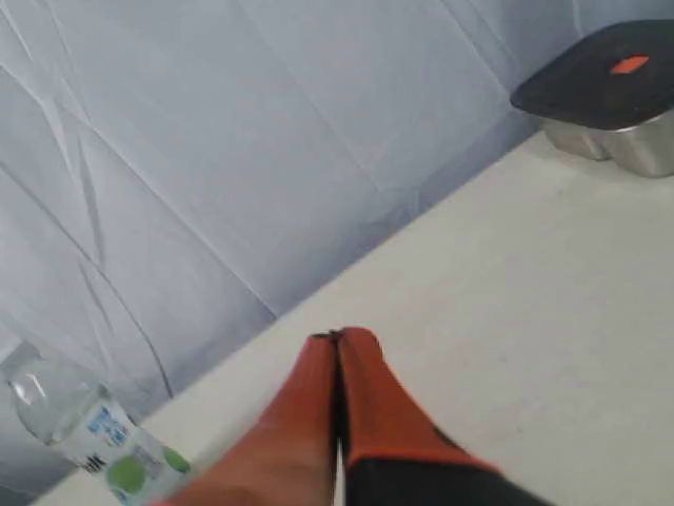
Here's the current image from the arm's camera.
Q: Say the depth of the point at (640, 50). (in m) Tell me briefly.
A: Maybe 0.527 metres.
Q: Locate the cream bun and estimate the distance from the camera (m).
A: I don't see a cream bun.
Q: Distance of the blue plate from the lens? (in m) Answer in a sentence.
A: I can't spot any blue plate.
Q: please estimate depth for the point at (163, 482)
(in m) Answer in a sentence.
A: It's 0.521 metres away.
